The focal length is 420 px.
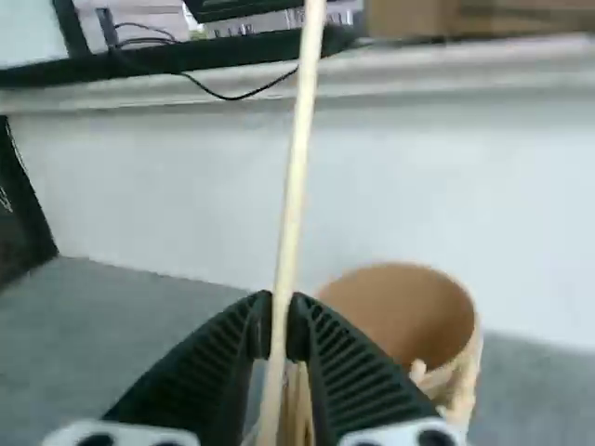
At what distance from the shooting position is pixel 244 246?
1.721ft

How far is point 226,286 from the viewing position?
0.538m

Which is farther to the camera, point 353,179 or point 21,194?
point 21,194

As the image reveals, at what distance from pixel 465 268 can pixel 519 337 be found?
80 millimetres

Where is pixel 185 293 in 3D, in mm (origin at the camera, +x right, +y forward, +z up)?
(-154, 534, -89)

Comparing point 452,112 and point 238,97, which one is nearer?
point 452,112

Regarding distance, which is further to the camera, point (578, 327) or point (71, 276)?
point (71, 276)

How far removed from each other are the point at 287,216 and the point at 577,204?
314 mm

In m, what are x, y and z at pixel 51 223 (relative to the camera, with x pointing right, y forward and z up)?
(-0.417, 0.689, 0.000)

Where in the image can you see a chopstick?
(299, 168)

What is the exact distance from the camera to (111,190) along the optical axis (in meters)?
0.589

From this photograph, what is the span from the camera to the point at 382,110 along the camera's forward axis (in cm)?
37.8

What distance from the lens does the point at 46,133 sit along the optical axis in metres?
0.596

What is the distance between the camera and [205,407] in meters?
0.083

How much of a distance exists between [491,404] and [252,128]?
33.9cm

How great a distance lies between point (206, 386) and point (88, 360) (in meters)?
0.421

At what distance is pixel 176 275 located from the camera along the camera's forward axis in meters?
0.606

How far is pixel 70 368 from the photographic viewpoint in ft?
1.418
